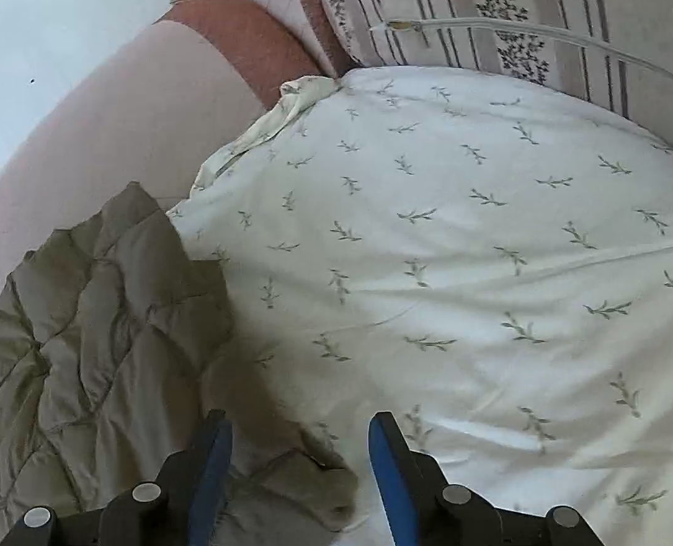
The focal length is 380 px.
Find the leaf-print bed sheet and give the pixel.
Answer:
(521, 290)

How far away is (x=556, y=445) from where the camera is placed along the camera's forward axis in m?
0.14

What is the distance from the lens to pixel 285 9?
437mm

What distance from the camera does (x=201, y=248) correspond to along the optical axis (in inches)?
13.43

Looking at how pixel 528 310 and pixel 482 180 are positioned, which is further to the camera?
pixel 482 180

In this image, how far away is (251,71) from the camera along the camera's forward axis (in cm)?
42.9

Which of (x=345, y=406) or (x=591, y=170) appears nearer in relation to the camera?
(x=345, y=406)

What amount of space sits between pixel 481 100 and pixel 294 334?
0.27m

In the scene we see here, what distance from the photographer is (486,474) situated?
0.14m

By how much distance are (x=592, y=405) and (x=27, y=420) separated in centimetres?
31.0

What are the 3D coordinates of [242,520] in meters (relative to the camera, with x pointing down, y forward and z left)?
(0.096, 0.122, 0.035)

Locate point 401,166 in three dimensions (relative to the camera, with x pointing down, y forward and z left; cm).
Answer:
(-8.7, 29.9, -5.3)

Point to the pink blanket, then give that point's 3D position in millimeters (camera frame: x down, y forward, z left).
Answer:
(88, 117), at (-210, 379, 303)

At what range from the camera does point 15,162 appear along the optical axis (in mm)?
376

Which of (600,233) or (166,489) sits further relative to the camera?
(600,233)

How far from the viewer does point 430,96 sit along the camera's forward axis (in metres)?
0.34

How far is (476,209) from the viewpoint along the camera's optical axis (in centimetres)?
24.4

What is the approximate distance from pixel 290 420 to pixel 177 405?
0.247ft

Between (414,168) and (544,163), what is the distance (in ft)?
0.34
